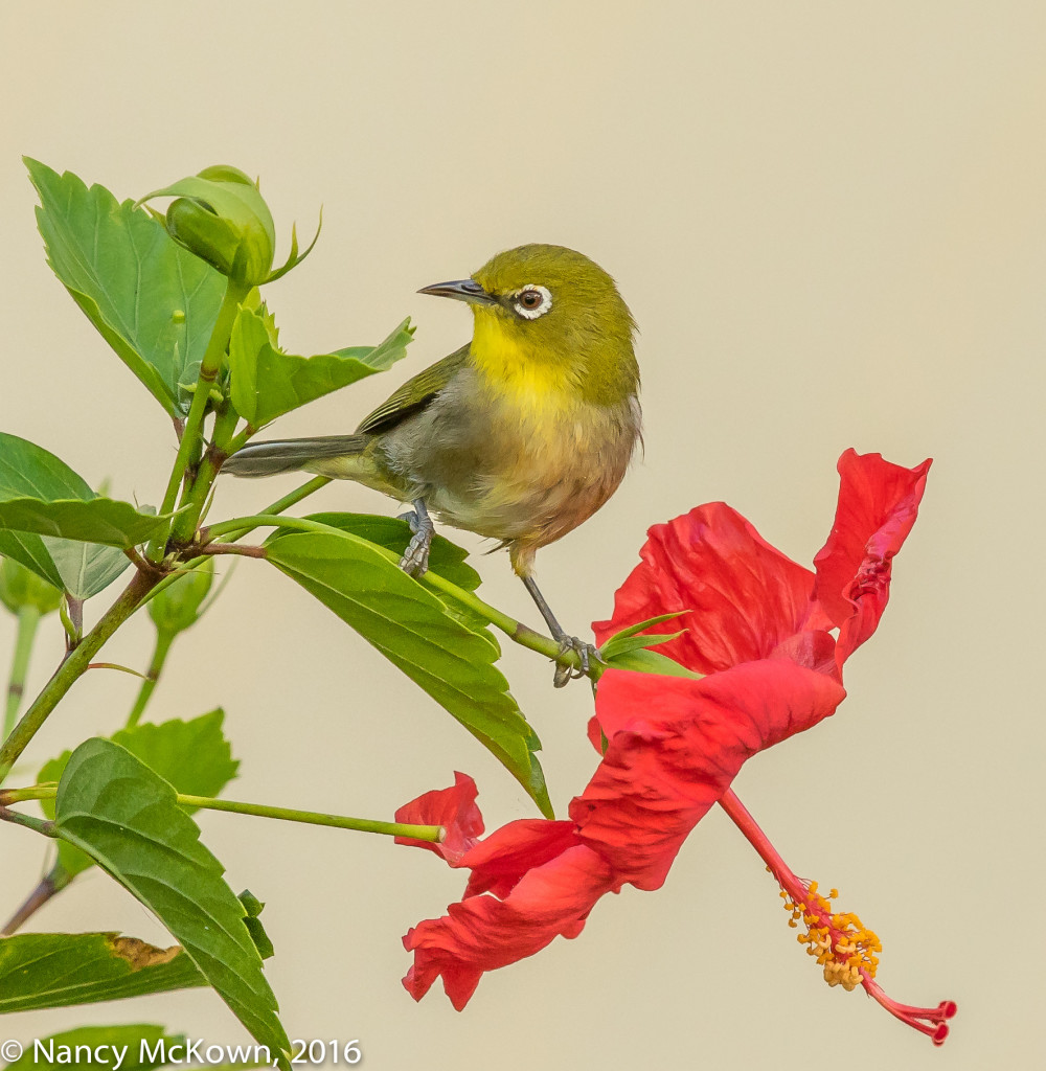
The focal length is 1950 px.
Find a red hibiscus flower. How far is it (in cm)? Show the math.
Location: (683, 737)
Edges: (456, 1007), (923, 462)
Size in the image = √((923 − 456)² + (1007 − 462)²) = 718 px
Real size ≈ 11.6 cm
Depth = focal length × real size ÷ size in the image = 1950 × 11.6 ÷ 718 = 31.5 cm
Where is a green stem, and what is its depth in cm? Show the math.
Location: (426, 580)
Edges: (211, 526), (581, 661)
Size in the image = √((581 − 211)² + (661 − 526)²) = 394 px
Real size ≈ 6.5 cm
Depth = focal length × real size ÷ size in the image = 1950 × 6.5 ÷ 394 = 32.2 cm
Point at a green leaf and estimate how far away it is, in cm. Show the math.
Location: (415, 640)
Edges: (296, 533), (550, 807)
Size in the image = √((550 − 296)² + (807 − 533)²) = 374 px
Real size ≈ 6.0 cm
Depth = focal length × real size ÷ size in the image = 1950 × 6.0 ÷ 374 = 31.3 cm
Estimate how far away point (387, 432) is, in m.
0.506
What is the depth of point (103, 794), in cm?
30.0
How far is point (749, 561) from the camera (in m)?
0.358
